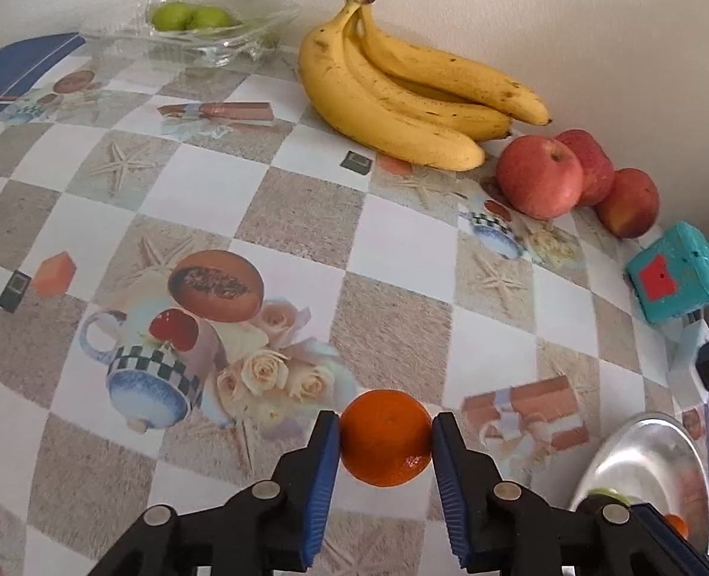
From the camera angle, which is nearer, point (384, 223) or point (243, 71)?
point (384, 223)

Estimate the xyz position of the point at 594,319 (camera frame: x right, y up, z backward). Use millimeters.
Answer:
(188, -21, -244)

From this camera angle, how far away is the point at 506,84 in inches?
10.07

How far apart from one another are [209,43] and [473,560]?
307 millimetres

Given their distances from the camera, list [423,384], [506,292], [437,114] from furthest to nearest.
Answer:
[437,114] → [506,292] → [423,384]

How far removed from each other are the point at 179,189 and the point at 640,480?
0.38m

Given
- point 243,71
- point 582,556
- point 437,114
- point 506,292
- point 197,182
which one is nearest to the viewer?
point 582,556

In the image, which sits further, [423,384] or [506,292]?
[506,292]

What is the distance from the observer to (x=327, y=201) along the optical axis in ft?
0.73

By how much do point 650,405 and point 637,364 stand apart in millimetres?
39

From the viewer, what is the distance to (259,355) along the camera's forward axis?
0.559 feet

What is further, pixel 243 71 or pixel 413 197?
pixel 243 71

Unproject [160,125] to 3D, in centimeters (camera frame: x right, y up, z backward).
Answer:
(-14.2, 12.1, -22.2)

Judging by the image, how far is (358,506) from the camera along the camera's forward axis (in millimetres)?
147

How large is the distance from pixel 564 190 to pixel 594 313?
101 mm

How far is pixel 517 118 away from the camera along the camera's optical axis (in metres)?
0.28

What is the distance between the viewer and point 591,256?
283mm

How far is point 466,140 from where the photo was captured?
0.25 meters

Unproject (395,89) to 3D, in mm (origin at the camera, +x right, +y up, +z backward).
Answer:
(30, 160, -262)

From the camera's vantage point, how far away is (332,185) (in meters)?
0.23

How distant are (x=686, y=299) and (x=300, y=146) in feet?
1.15

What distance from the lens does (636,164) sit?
333mm

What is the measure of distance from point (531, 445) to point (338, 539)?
12.3 centimetres
